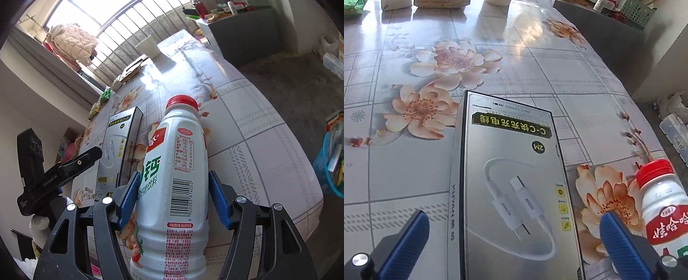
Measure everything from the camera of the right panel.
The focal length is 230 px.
Input: At what distance from the camera does the spot at column 366, row 217 appear?
A. 13.0 cm
B. 21.5 cm
C. 35.6 cm
D. 58.8 cm
Output: A.
Input: Tell me how much more distant the spot at column 660, row 107 is than the spot at column 435, row 58.
A. 107.1 cm
B. 59.5 cm
Output: A.
Input: What's the distance from my viewpoint to the spot at column 365, row 180?
A. 29.5 cm
B. 14.5 cm
Output: B.
Input: Find out if the spot at column 529, row 123 is farther than 23 cm from the camera
A. No
B. Yes
Output: A.
Input: Under 30 cm from the camera, the spot at column 527, row 128?
A. No
B. Yes
Output: B.
Input: Estimate the distance that separates the spot at column 660, row 107 and the spot at column 435, row 58.
A. 153.5 cm
B. 266.5 cm
Output: A.
Input: Tell me how far it is between the spot at column 529, row 123 and the spot at column 527, row 128.
Output: 0.6 cm
Input: need distance the spot at column 595, row 207 to the spot at column 366, row 217
A. 30.9 cm
B. 18.9 cm
Output: B.
